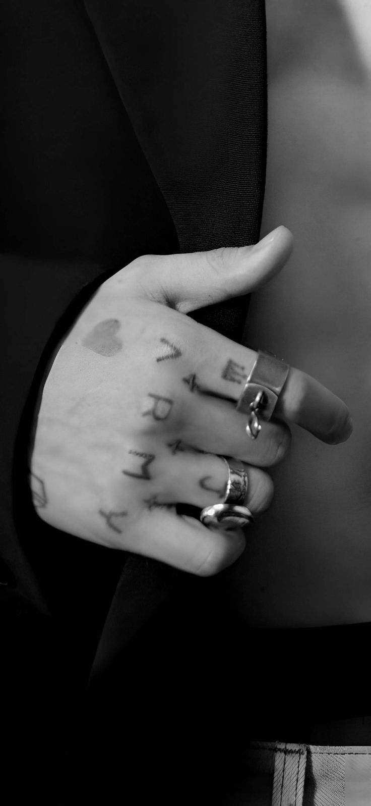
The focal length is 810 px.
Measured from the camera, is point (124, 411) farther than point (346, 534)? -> nope
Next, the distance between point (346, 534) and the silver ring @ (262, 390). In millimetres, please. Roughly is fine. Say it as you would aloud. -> eighty-three millimetres
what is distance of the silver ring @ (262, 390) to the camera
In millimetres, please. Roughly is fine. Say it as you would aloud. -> two hundred forty-one millimetres
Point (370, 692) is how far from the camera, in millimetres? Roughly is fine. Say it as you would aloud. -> three hundred thirteen millimetres
